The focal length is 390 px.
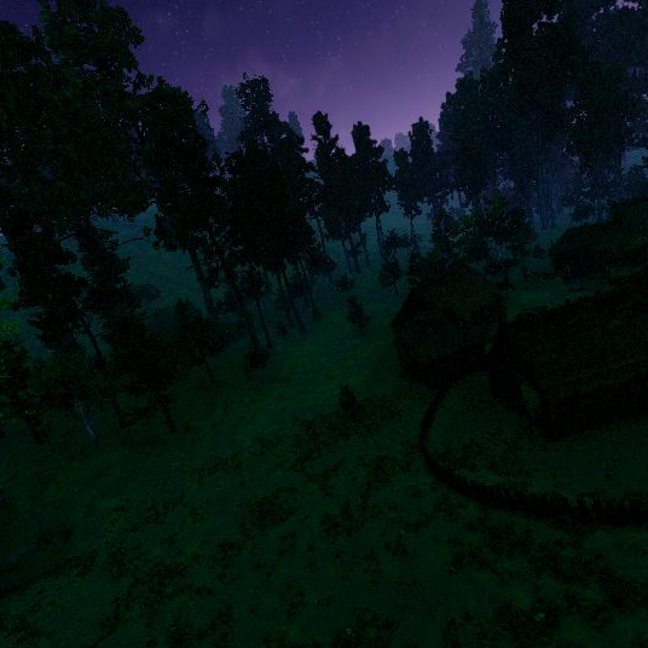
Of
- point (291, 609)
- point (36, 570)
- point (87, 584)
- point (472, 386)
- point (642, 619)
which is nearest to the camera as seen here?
point (642, 619)

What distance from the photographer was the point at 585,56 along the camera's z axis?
3050 inches

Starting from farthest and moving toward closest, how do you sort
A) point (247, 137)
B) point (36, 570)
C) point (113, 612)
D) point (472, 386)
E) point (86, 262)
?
point (247, 137), point (86, 262), point (472, 386), point (36, 570), point (113, 612)

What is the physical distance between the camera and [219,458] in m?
35.2

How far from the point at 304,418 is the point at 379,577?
20.4m

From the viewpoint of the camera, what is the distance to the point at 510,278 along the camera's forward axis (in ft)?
222

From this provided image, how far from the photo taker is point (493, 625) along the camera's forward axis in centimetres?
1419

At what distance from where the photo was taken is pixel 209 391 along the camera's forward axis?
48960mm

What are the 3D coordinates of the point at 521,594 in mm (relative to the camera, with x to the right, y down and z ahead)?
(7677, 10556, 14790)

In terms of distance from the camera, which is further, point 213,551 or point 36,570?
point 36,570

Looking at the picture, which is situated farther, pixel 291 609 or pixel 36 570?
pixel 36 570

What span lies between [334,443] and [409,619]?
16704 mm

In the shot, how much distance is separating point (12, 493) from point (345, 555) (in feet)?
106

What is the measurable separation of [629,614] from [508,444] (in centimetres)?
1528

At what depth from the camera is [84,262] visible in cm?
5763

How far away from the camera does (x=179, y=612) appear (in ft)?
64.7

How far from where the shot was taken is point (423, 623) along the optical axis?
15.7 meters

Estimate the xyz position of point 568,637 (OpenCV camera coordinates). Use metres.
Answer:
(8.38, 10.80, 13.01)

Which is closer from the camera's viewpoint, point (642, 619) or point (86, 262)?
point (642, 619)

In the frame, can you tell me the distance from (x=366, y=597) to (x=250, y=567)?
7.54 m

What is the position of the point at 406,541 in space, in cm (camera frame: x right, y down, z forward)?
(427, 1131, 1968)

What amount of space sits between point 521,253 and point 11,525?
77.4 m

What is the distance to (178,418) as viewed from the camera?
43.9 m
